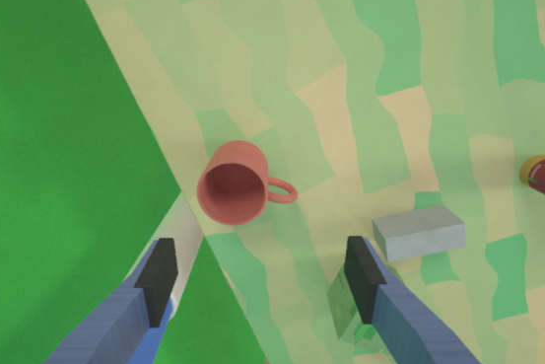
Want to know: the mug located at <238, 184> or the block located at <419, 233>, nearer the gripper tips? the mug
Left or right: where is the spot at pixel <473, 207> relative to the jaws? right
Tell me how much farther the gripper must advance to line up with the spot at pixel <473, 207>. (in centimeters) 21.7 centimetres
